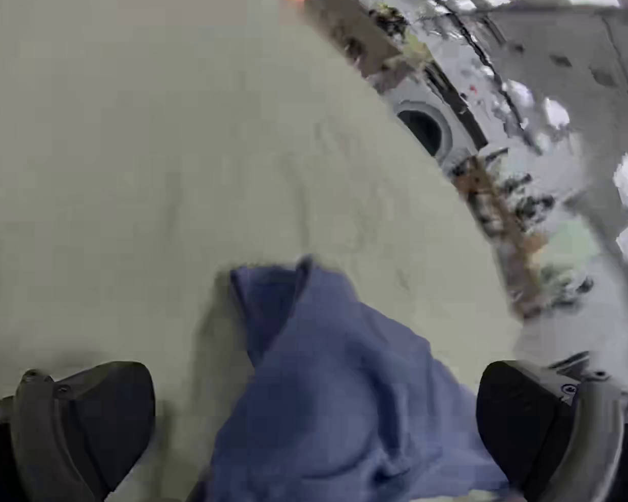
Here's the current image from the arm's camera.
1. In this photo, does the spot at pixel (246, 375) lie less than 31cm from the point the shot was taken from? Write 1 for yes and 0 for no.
1
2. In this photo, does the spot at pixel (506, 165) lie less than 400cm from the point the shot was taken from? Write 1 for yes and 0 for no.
0
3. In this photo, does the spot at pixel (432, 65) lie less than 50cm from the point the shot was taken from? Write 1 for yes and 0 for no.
0
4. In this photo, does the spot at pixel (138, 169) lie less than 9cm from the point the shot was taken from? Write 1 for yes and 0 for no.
0
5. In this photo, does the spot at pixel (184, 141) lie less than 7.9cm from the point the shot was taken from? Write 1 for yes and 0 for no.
0
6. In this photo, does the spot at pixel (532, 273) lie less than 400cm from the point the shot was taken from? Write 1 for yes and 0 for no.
1
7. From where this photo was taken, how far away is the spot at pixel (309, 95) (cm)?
37.7cm
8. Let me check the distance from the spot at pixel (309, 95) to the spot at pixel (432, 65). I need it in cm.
118.8cm
